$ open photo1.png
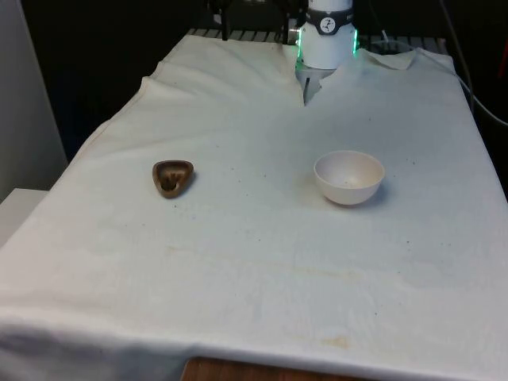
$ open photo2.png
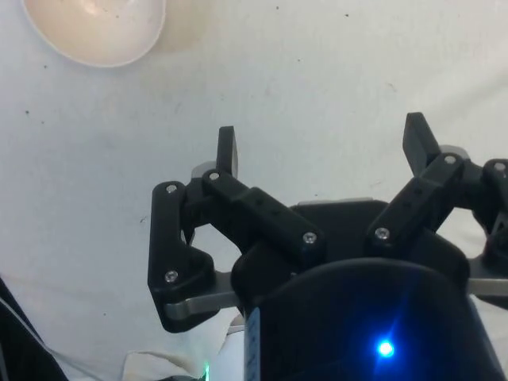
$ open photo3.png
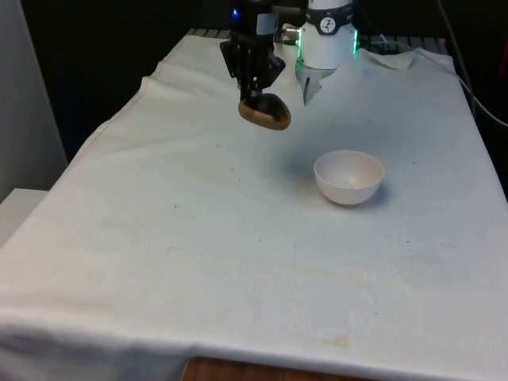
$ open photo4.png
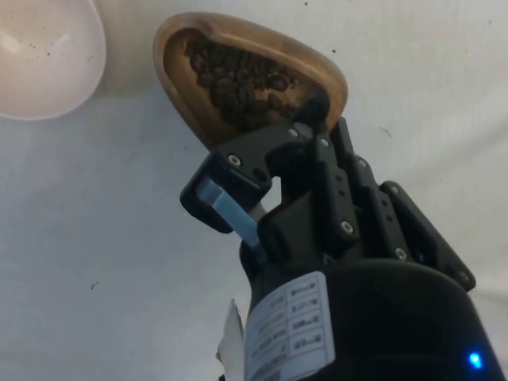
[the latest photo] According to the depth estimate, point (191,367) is 25.2 inches from the camera.
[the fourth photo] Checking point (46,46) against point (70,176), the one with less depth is point (46,46).
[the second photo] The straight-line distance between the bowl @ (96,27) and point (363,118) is 11.5 inches.
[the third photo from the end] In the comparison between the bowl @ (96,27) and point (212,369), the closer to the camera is the bowl @ (96,27).
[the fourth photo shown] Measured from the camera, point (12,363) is 24.0 inches away.
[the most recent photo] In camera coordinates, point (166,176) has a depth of 17.6 inches.
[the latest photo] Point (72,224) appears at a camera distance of 18.7 inches.
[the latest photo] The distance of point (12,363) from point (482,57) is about 24.5 inches.
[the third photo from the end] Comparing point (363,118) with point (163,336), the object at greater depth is point (163,336).
